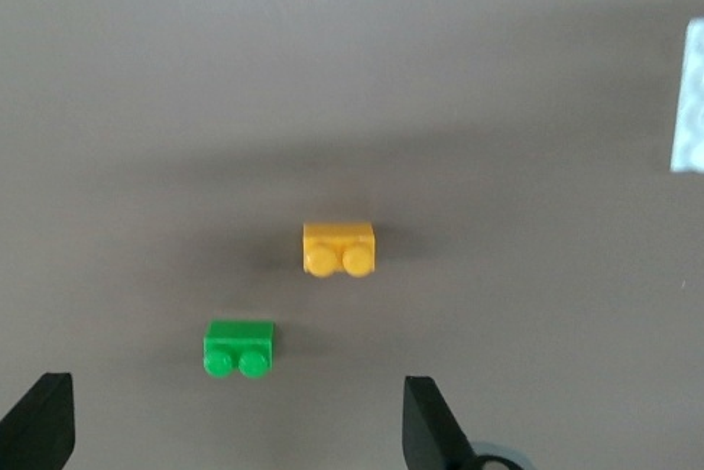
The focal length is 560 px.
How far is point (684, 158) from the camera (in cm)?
49.3
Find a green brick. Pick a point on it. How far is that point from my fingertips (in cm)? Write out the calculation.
Where the fingertips would meet: at (241, 388), depth ≈ 16.4 cm
Green brick: at (234, 343), depth ≈ 51.3 cm
Forward = object depth - fingertip depth = 51.3 - 16.4 = 34.9 cm
Right of the fingertips ≈ -2.8 cm
Down from the fingertips ≈ 9.0 cm
Distance = √(forward² + right² + down²) = √(34.9² + (-2.8)² + 9.0²) = 36.2 cm
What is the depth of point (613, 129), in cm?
49.1
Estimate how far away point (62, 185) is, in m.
0.524
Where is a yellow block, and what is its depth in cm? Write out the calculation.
Pixel: (334, 246)
Edges: (304, 250), (375, 250)
Apparent span = 375 - 304 = 71 px
Actual span ≈ 6.2 cm
Distance = focal length × actual span / apparent span = 560 × 6.2 / 71 = 48.9 cm
